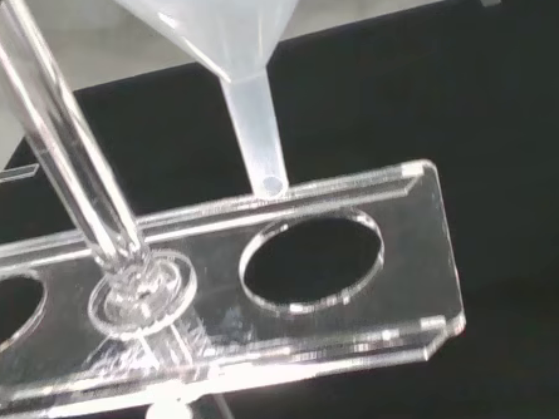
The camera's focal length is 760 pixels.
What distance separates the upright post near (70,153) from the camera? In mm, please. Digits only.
215
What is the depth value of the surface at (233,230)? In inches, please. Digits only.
10.3
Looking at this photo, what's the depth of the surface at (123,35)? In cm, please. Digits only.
91.6
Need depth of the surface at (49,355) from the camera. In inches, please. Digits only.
9.4
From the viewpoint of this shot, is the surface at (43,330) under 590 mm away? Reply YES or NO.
YES
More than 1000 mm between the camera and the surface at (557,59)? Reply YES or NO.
NO
